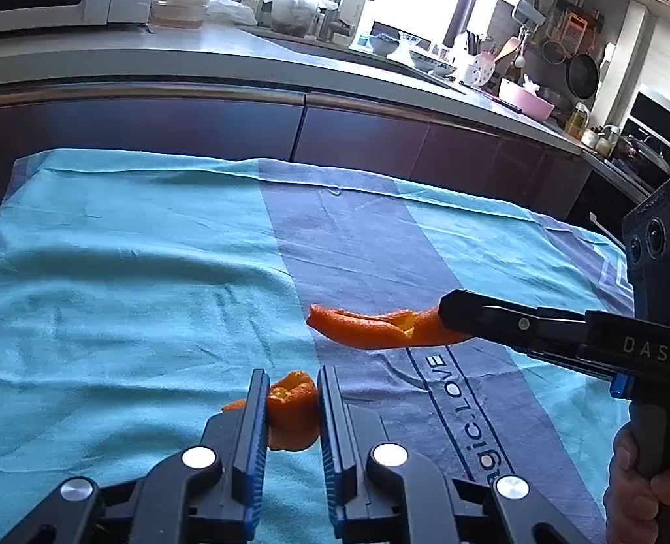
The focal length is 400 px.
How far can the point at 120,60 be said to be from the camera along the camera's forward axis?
442 mm

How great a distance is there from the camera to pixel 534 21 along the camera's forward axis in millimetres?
1469

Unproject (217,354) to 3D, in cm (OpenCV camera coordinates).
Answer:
(-6.7, 4.7, 21.9)

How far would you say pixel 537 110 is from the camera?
1.37m

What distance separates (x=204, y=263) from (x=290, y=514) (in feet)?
0.58

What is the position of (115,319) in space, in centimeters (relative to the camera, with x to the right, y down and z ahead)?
(-12.8, 2.8, 21.0)

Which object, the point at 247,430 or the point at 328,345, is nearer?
the point at 247,430

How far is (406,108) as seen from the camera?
80.0 centimetres

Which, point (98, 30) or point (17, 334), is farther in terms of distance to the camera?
point (98, 30)

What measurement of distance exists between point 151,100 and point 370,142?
17.72 inches

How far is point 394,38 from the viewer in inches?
51.23

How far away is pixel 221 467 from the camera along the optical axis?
0.244 feet

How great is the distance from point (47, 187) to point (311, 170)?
0.909 feet

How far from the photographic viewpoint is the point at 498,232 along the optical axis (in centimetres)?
49.9

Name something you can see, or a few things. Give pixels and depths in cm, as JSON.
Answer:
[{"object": "kitchen counter", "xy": [183, 64], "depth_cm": 50.1}, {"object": "blue tablecloth", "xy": [104, 326], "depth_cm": 20.4}]

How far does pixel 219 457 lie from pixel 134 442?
115mm

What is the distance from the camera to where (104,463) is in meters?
0.14

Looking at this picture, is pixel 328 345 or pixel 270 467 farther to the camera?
pixel 328 345
